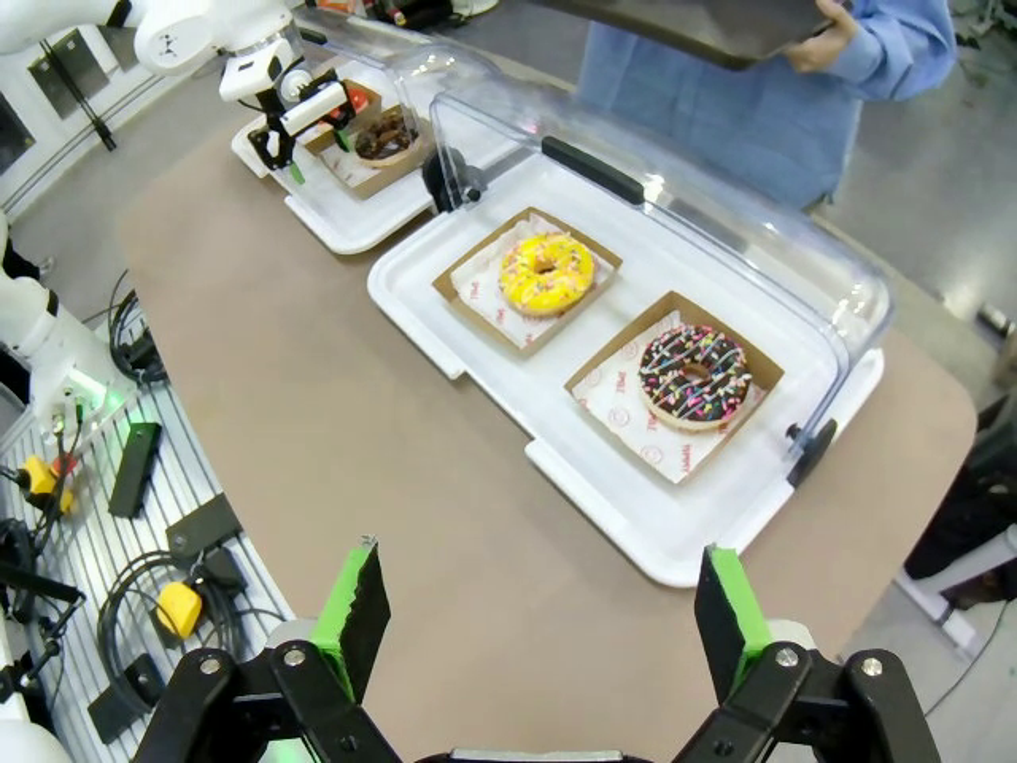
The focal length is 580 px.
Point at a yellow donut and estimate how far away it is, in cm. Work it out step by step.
Position in the image: (549, 271)
Endpoints: (501, 274), (593, 274)
Apparent size = 593 - 501 = 92 px
Physical size: about 9.0 cm
Distance from the camera = focal length * physical size / apparent size = 580 * 9.0 / 92 = 56.7 cm
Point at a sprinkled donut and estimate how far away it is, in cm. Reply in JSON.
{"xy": [693, 374], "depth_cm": 45.7}
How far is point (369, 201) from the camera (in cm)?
68.5
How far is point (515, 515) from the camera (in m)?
0.467
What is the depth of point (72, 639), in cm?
61.8
